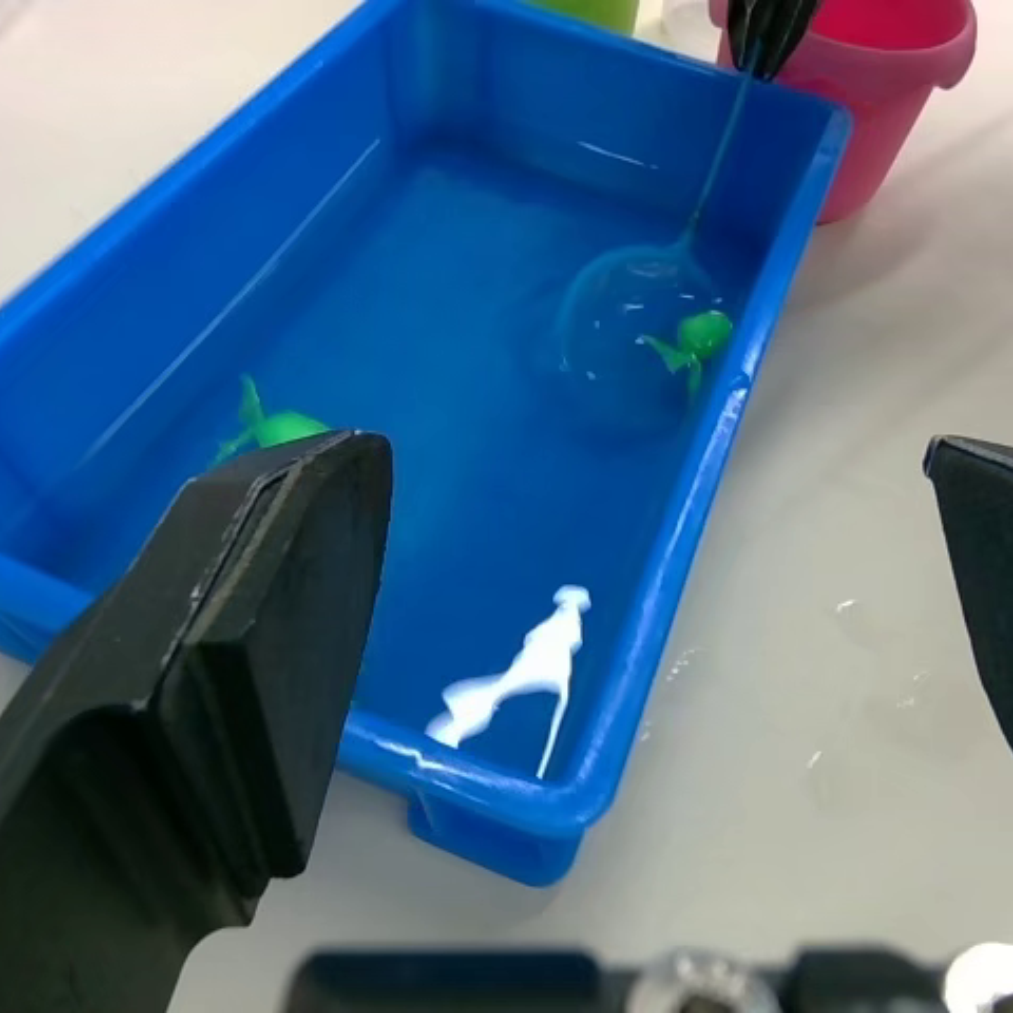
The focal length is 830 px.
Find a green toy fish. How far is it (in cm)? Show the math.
Location: (705, 332)
Opposite edges: (668, 365), (725, 315)
Apparent size = √((725 − 668)² + (365 − 315)²) = 76 px
Actual size ≈ 2.9 cm
Distance = focal length × actual size ÷ apparent size = 830 × 2.9 ÷ 76 = 31.7 cm
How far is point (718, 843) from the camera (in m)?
0.23
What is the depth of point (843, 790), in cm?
23.7
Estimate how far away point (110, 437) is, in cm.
24.5
